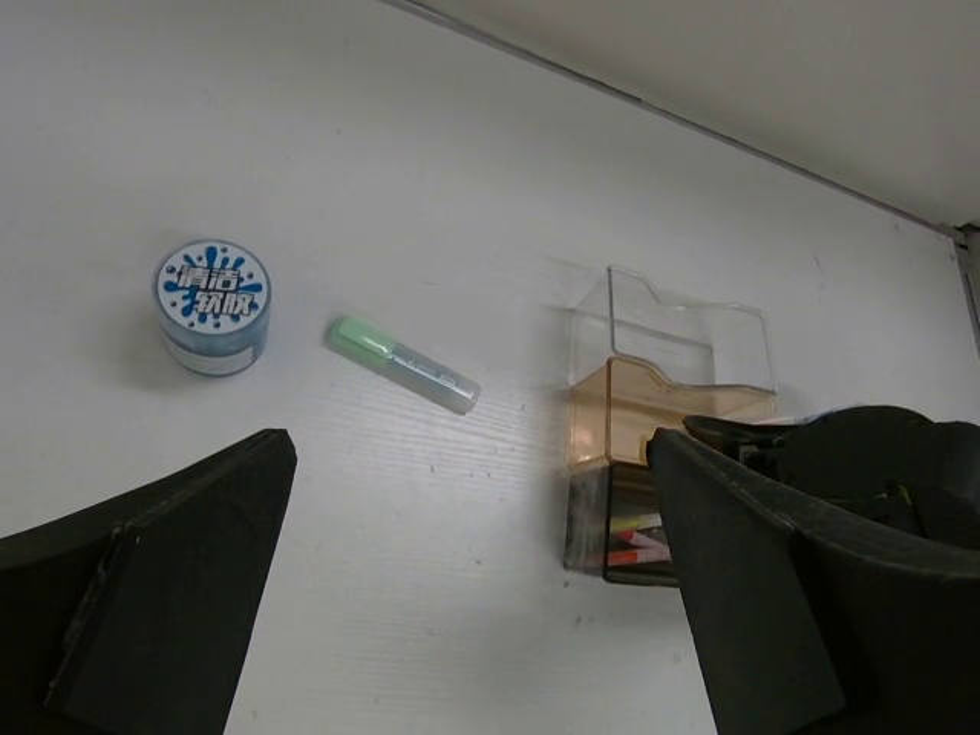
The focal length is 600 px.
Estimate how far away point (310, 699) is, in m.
0.358
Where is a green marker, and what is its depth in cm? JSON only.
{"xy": [352, 337], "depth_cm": 41.9}
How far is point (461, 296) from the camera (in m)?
0.482
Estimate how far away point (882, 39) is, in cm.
56.8
